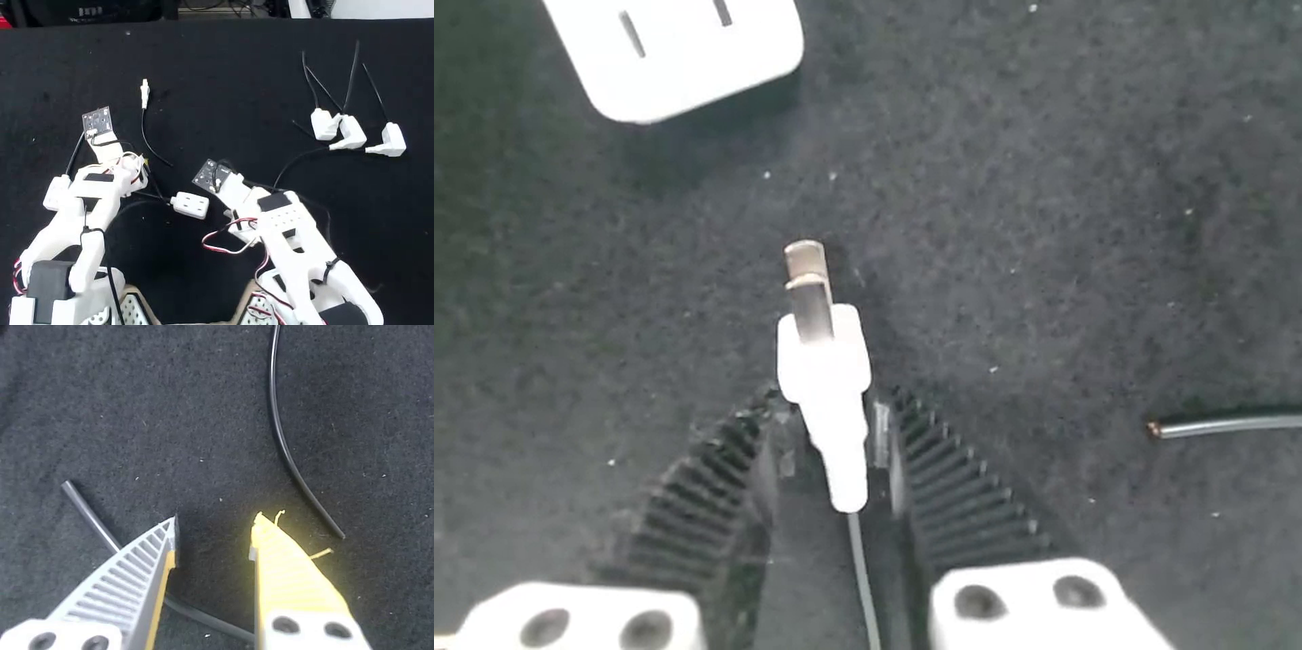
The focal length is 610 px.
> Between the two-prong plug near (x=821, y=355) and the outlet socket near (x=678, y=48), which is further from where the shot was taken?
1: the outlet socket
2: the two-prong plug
2
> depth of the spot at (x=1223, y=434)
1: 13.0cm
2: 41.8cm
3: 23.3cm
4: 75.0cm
1
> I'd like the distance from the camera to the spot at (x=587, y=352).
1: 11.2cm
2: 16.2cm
1
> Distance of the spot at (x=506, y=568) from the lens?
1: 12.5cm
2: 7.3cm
1
